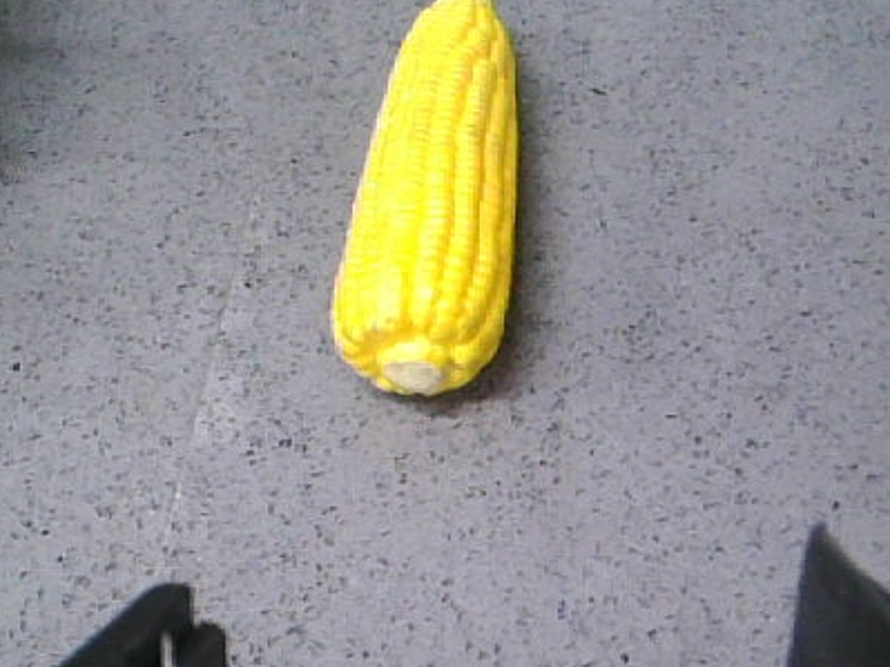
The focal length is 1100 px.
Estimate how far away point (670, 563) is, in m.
0.296
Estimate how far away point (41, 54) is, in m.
0.450
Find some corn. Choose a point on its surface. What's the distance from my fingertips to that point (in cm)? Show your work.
Where the fingertips would meet: at (507, 654), depth ≈ 11.7 cm
Corn: at (424, 277), depth ≈ 30.5 cm
Ahead = object depth - fingertip depth = 30.5 - 11.7 = 18.8 cm
Right of the fingertips ≈ -1.8 cm
Down from the fingertips ≈ -5.3 cm
Straight-line distance = √(ahead² + right² + down²) = √(18.8² + (-1.8)² + (-5.3)²) = 19.6 cm
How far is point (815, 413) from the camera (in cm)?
32.4
